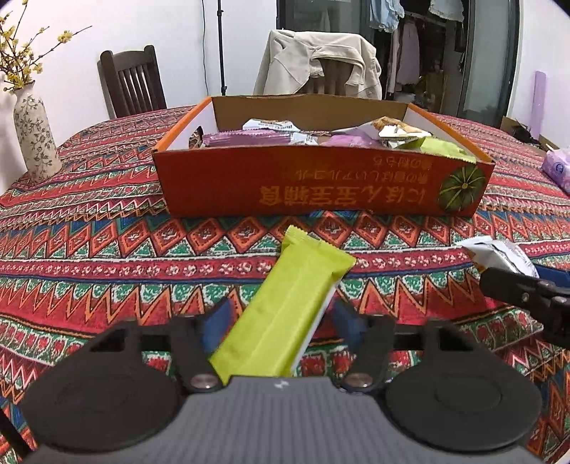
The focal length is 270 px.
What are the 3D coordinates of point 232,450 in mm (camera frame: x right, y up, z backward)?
(-9, -39, -37)

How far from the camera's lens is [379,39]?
2297 mm

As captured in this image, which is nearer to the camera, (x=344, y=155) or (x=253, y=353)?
(x=253, y=353)

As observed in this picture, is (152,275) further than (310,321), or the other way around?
(152,275)

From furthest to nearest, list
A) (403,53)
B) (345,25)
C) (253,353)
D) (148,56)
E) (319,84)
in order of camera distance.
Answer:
(403,53) → (345,25) → (319,84) → (148,56) → (253,353)

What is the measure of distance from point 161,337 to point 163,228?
0.535 feet

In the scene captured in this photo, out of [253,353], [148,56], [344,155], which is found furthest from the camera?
[148,56]

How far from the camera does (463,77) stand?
5.483 feet

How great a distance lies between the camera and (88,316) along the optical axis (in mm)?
152

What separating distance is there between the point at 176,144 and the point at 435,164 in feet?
0.787

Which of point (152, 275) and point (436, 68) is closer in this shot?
point (152, 275)

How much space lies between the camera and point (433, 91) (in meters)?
2.980

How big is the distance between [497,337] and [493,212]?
187 millimetres

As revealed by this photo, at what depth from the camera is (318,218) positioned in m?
0.237

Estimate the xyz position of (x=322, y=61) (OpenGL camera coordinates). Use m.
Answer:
(0.177, 0.785, -0.992)

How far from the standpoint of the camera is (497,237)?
218mm

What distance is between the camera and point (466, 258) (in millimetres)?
196

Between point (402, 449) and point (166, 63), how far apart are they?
1.454 meters

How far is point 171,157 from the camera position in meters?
0.193

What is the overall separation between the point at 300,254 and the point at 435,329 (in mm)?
100

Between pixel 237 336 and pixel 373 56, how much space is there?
4.179ft

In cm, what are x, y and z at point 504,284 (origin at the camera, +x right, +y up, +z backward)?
(12.9, -2.7, -11.4)

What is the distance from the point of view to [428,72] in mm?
2812
